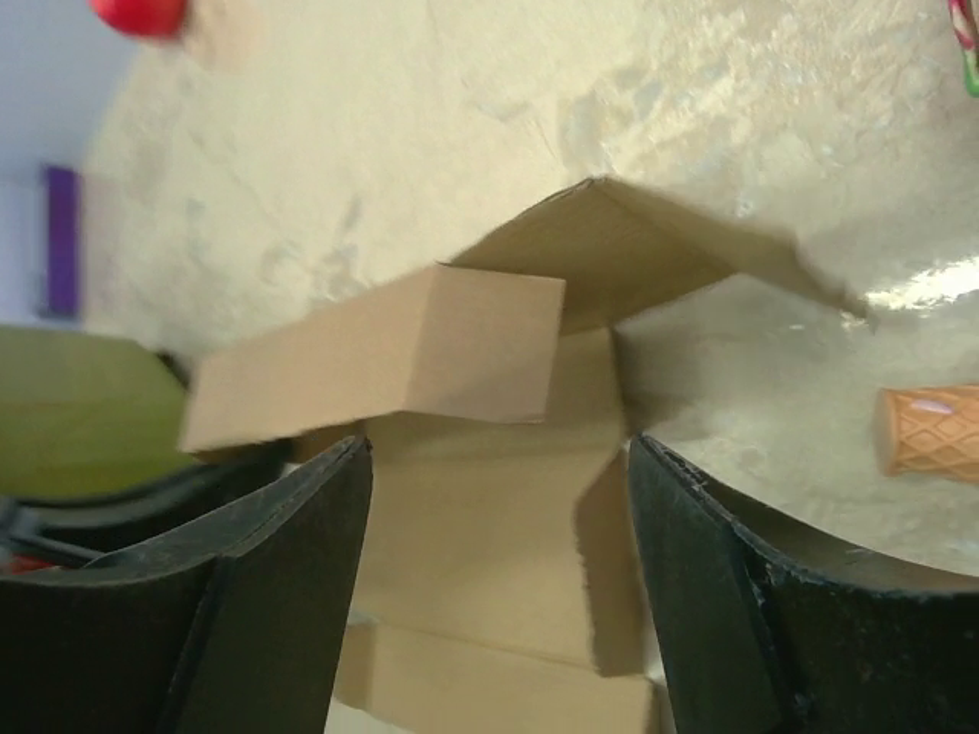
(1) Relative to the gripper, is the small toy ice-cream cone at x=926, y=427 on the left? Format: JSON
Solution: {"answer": false}
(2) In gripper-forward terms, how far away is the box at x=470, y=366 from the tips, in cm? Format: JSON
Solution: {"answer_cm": 2.7}
